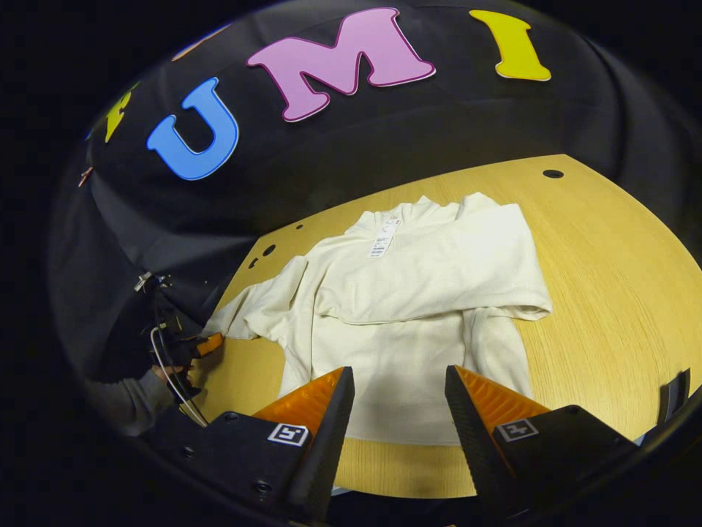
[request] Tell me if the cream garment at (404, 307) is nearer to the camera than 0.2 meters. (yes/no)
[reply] no
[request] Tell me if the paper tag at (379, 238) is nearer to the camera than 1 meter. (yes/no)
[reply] yes
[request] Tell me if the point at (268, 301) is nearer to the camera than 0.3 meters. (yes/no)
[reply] no
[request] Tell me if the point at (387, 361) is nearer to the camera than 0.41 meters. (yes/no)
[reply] yes
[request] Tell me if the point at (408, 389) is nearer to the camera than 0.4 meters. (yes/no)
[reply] yes
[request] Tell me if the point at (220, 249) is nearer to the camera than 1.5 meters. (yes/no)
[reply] yes
